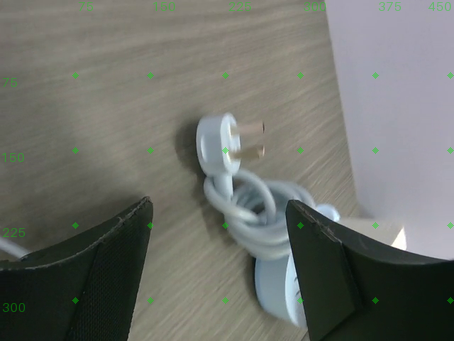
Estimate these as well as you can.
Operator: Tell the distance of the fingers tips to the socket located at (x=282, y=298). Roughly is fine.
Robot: 10 cm
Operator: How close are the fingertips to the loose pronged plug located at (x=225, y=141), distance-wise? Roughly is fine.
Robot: 4 cm
